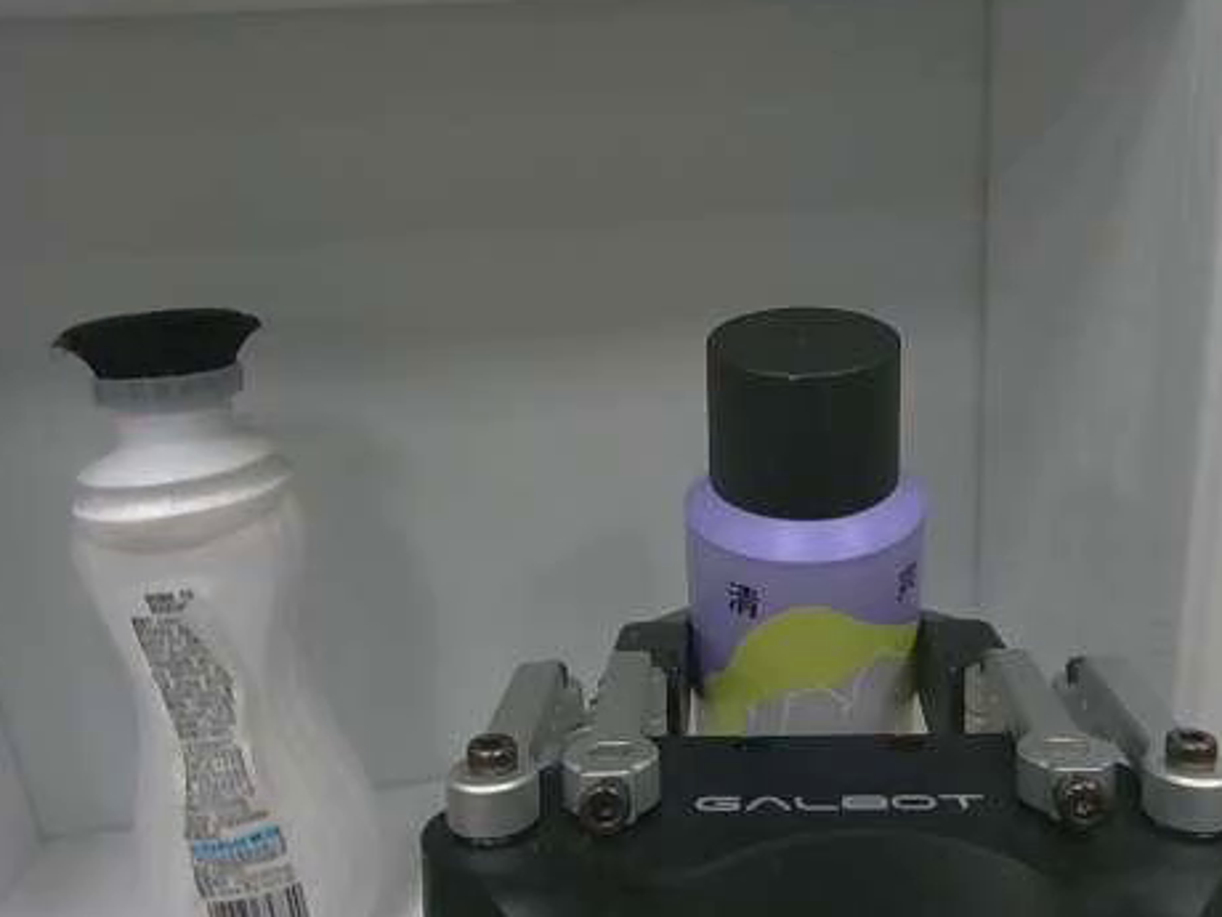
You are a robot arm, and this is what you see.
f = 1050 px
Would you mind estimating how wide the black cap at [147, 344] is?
I'd estimate 12 mm.
